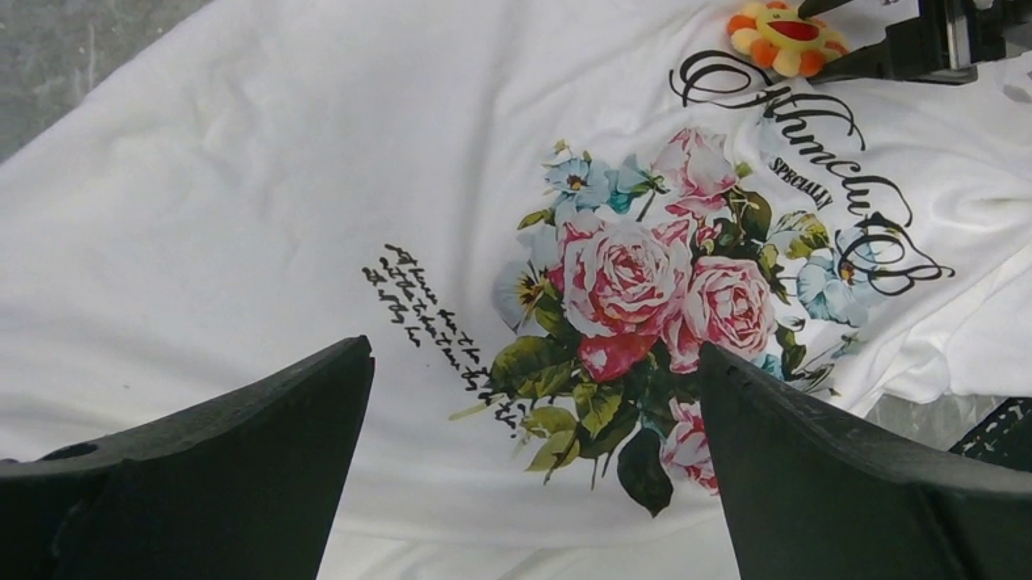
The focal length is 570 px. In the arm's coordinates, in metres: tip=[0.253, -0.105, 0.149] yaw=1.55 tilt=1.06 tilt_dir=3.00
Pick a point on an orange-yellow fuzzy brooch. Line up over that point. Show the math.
Orange-yellow fuzzy brooch: at (791, 43)
Spot straight below the gripper: (485, 364)
Error right in the image ≈ 0.156 m
Error up in the image ≈ 0.175 m
Image right, in the arm's axes = (cos(yaw), sin(yaw)) = (cos(1.55), sin(1.55)) = (0.021, 1.000)
Image up, in the arm's axes = (-sin(yaw), cos(yaw)) = (-1.000, 0.021)
Move = error right × image right + error up × image up = 0.156 × (0.021, 1.000) + 0.175 × (-1.000, 0.021) = (-0.172, 0.160) m
New position = tip + move = (0.253, -0.105) + (-0.172, 0.160) = (0.081, 0.055) m
Distance to move = √((-0.172)² + 0.160²) = 0.235 m
Lined up before the move (within 0.02 m)? 0.235 ≥ 0.02, so no
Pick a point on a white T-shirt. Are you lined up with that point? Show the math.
White T-shirt: at (431, 159)
Spot straight below the gripper: (485, 364)
Error right in the image ≈ -0.031 m
Error up in the image ≈ 0.100 m
Image right, in the arm's axes = (cos(yaw), sin(yaw)) = (cos(1.55), sin(1.55)) = (0.021, 1.000)
Image up, in the arm's axes = (-sin(yaw), cos(yaw)) = (-1.000, 0.021)
Move = error right × image right + error up × image up = -0.031 × (0.021, 1.000) + 0.100 × (-1.000, 0.021) = (-0.101, -0.029) m
New position = tip + move = (0.253, -0.105) + (-0.101, -0.029) = (0.152, -0.134) m
Distance to move = √((-0.101)² + (-0.029)²) = 0.105 m
Lined up (within 0.02 m)? 0.105 ≥ 0.02, so no
